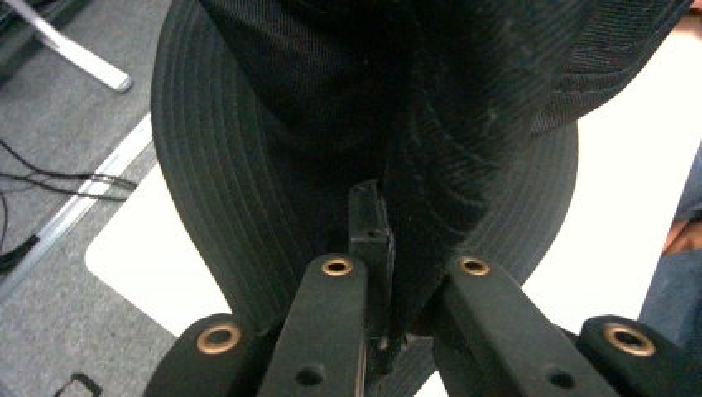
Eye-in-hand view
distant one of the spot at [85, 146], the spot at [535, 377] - the spot at [85, 146]
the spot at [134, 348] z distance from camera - 1.022 metres
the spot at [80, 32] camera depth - 1.444 metres
